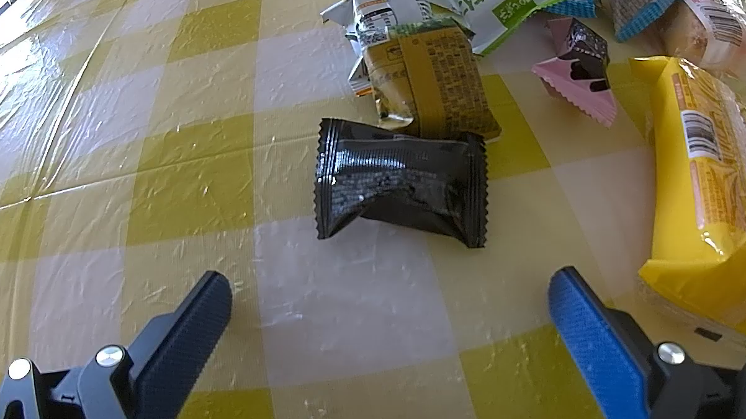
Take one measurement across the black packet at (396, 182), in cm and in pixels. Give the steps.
Physical size ≈ 5.5 cm
Endpoints: (316, 178), (485, 188)
Apparent size = √((485 - 316)² + (188 - 178)²) = 169 px
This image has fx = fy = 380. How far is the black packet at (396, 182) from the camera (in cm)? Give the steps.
Distance from the camera = focal length · physical size / apparent size = 380 · 5.5 / 169 = 12.4 cm
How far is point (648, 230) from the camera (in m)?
0.123
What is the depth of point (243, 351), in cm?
10.2
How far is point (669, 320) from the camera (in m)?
0.102
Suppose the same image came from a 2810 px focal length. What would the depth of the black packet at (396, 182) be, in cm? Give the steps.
Distance from the camera = focal length · physical size / apparent size = 2810 · 5.5 / 169 = 91.4 cm
